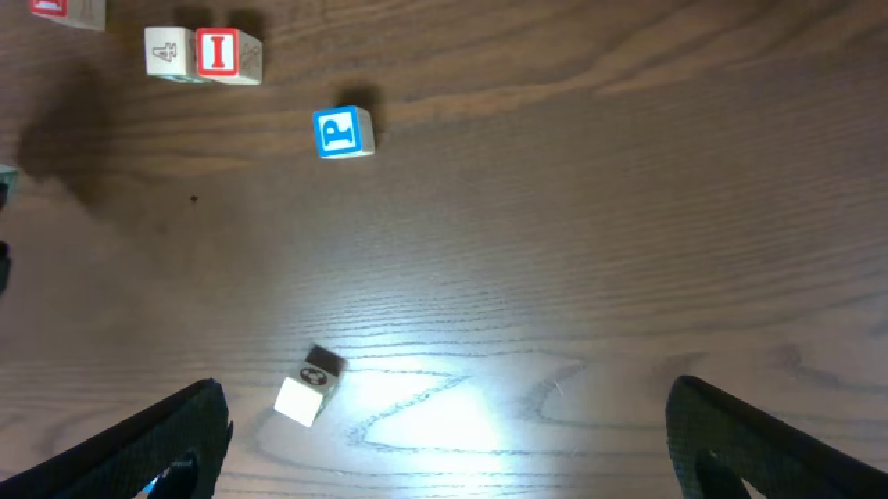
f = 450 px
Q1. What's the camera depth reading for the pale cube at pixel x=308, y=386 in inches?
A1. 12.8 inches

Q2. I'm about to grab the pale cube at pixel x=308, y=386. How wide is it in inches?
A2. 1.3 inches

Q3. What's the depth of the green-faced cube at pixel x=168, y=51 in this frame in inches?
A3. 11.7 inches

